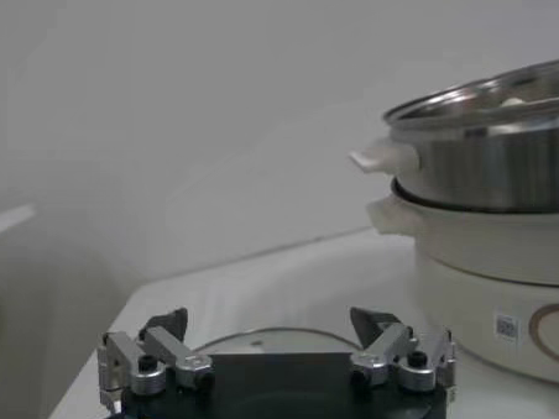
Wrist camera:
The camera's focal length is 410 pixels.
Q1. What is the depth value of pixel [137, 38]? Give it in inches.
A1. About 25.7 inches

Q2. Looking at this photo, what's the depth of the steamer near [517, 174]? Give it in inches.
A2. About 10.9 inches

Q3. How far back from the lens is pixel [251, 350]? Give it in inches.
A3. About 18.1 inches

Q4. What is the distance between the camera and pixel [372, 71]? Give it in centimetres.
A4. About 68.1 centimetres

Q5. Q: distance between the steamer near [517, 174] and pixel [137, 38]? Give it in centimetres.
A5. About 59.6 centimetres

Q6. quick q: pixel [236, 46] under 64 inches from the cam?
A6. Yes

